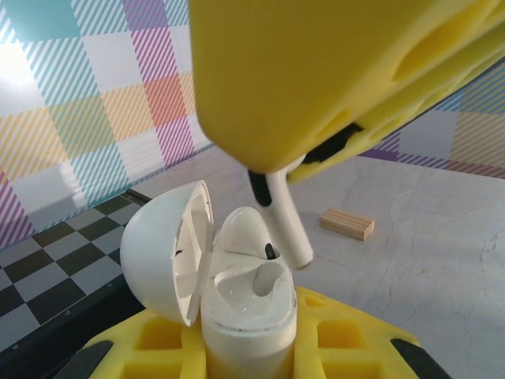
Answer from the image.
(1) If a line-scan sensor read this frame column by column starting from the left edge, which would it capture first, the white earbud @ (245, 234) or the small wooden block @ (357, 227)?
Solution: the white earbud
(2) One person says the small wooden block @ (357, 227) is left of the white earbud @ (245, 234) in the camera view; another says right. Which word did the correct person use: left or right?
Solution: right
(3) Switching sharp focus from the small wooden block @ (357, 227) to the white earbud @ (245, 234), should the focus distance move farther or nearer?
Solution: nearer
